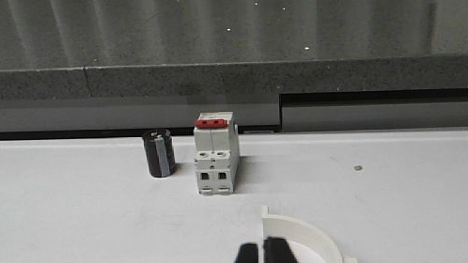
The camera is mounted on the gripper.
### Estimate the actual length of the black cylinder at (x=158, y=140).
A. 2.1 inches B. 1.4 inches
A

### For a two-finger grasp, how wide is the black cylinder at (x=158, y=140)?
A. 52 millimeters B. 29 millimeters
B

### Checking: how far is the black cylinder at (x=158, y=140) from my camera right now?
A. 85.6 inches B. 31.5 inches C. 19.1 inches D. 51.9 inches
C

